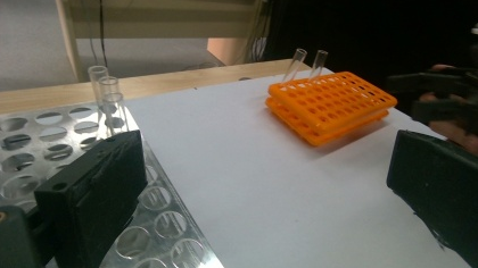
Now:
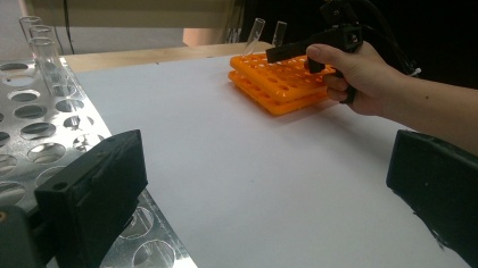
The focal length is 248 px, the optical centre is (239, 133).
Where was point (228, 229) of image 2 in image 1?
out of view
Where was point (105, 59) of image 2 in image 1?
[145, 83]
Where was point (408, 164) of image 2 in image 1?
on the gripper
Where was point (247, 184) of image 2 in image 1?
[291, 224]
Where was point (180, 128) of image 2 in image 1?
[222, 161]
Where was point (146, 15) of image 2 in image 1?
[174, 26]
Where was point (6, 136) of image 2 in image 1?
hidden
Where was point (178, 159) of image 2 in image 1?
[223, 196]
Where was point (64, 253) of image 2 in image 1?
on the gripper
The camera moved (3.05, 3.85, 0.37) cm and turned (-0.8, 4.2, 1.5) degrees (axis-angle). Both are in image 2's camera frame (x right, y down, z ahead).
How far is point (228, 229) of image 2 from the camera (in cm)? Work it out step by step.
In image 1: out of view, so can't triangulate
Depth ≈ 22.0 cm
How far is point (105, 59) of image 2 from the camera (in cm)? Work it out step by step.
In image 1: (145, 83)
Lens distortion: small
With the camera's turn undone = (145, 83) rotated by (0.8, -4.2, -1.5) degrees = (122, 81)
Parallax in y = 81 − 59 = 22 px
Pixels from centre = 81 − 133 = -52 px
Depth = (focal length × move down − pixels from centre × move ahead) ÷ parallax = (248 × 3.85 − (-52) × 0.37) ÷ 22 = (954.8 − (-19.24)) ÷ 22 = 974.04 ÷ 22 = 44.3 cm
